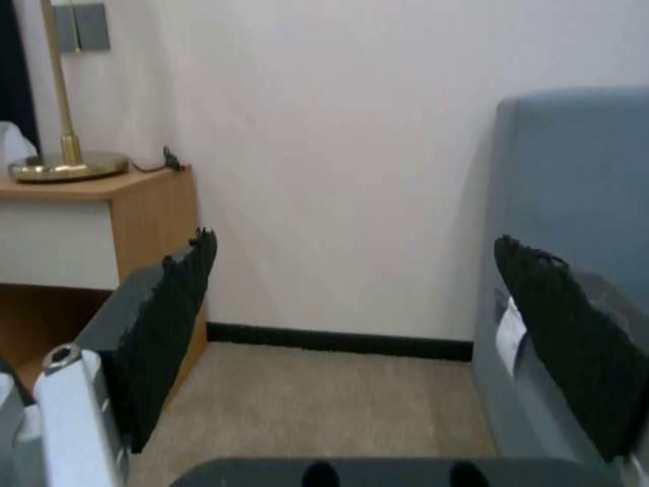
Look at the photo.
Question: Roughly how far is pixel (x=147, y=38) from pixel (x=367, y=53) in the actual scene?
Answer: 61.4 cm

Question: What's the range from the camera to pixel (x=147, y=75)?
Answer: 94.1 cm

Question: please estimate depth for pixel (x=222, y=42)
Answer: 89.3 cm

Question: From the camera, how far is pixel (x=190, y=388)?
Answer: 90.4 cm

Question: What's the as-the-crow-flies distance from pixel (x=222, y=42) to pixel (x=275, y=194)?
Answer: 33.7 cm

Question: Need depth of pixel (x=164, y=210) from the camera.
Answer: 82.9 cm

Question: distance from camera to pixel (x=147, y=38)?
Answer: 92.0 cm

